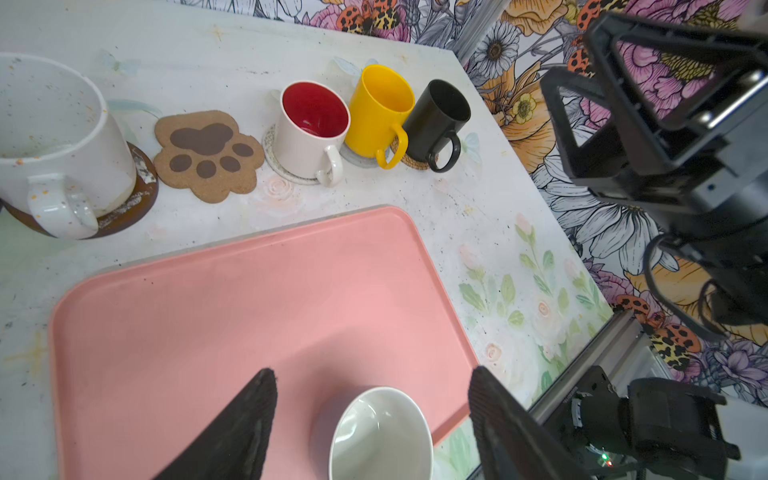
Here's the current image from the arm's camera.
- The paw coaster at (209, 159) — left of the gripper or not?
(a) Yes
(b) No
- a
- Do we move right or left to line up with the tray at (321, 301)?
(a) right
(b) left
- b
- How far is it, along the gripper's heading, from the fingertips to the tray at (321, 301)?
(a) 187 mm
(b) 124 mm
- a
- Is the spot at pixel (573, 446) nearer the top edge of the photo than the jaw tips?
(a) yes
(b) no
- b
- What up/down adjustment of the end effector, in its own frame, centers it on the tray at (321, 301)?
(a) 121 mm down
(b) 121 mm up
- a
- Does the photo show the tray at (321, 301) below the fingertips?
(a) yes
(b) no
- b
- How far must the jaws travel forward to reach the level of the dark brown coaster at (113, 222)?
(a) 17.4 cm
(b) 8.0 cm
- a
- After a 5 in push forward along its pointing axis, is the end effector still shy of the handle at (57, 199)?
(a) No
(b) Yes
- a
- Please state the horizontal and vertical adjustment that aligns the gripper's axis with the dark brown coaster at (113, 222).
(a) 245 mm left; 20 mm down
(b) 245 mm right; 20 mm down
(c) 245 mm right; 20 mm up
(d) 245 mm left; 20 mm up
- a
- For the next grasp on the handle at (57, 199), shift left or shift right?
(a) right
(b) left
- b
